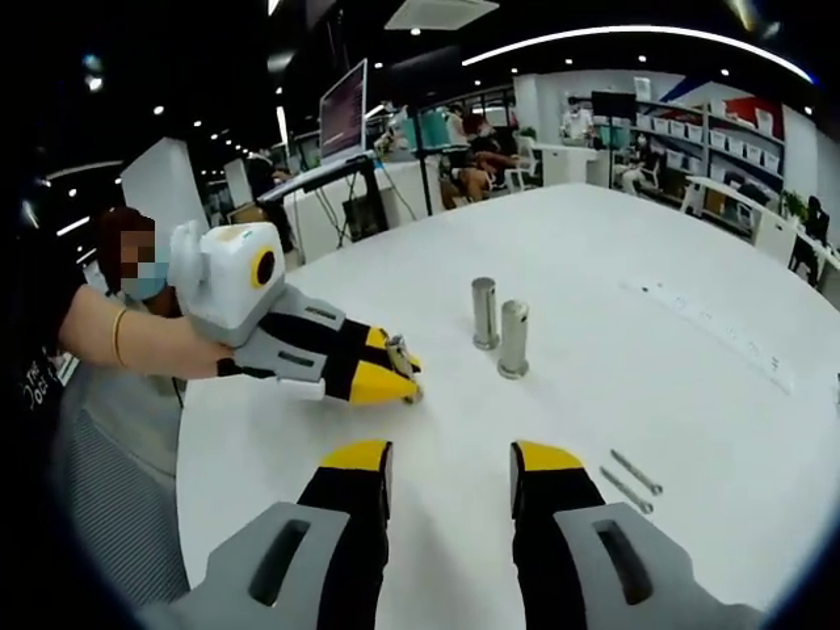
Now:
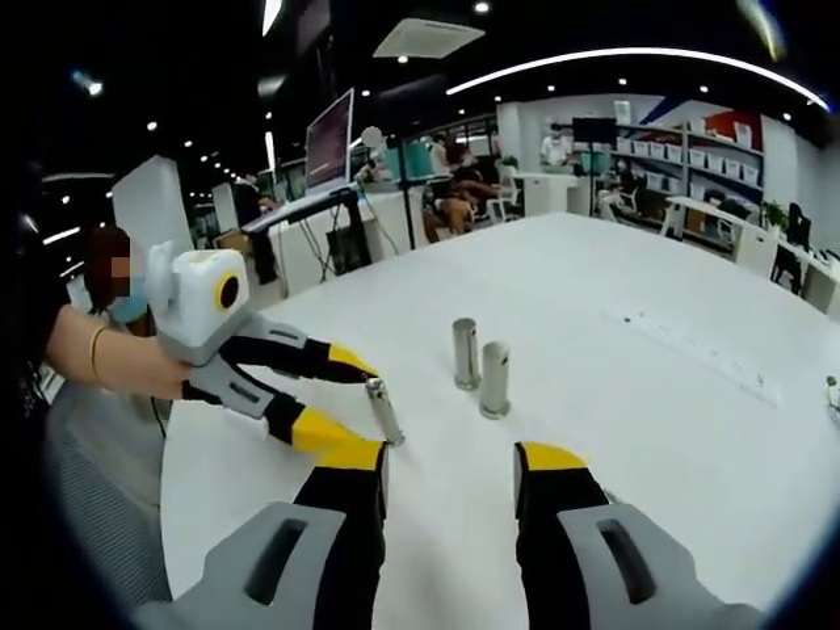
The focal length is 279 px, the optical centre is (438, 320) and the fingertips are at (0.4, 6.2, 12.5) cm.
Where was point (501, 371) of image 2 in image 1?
[520, 330]
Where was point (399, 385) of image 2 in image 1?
[418, 344]
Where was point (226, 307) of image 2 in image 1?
[262, 284]
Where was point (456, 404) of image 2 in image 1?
[474, 364]
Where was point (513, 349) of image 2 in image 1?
[532, 310]
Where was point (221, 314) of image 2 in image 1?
[257, 292]
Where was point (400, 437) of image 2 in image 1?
[419, 394]
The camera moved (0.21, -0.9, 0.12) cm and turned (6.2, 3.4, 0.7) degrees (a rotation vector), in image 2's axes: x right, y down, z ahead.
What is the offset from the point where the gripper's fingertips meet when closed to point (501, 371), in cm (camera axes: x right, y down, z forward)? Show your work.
In image 1: (520, 330)
Lens distortion: too large to triangulate
Estimated depth ≈ 19.3 cm
Right of the camera ≈ 4.5 cm
Down from the camera ≈ 3.6 cm
Offset = (right, down, depth) - fingertips = (4.5, 3.6, 19.3) - (0.4, 6.2, 12.5) = (4.1, -2.6, 6.8) cm
Between the fingers? no
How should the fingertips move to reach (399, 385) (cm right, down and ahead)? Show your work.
In image 1: (418, 344)
Lens distortion: small
Without the rotation = (418, 344) rotated by (-6.2, -3.4, -0.7) degrees = (401, 375)
Disparity in y = 375 - 385 = -10 px
Pixels from centre = 375 - 320 = 55 px
Depth = (focal length × move down - pixels from centre × move ahead) / disparity = (279 × (-0.9) - 55 × 0.12) / (-10) = (-251.1 - 6.6) / (-10) = -257.7 / (-10) = 25.8 cm
Right of the camera = (x - centre x) × depth / focal length = (399 - 438) × 25.8 / 279 = -3.6 cm
Down from the camera = (y - centre y) × depth / focal length = (385 - 320) × 25.8 / 279 = 6.0 cm
Offset = (right, down, depth) - fingertips = (-3.6, 6.0, 25.8) - (0.4, 6.2, 12.5) = (-4.0, -0.2, 13.3) cm
Between the fingers? no
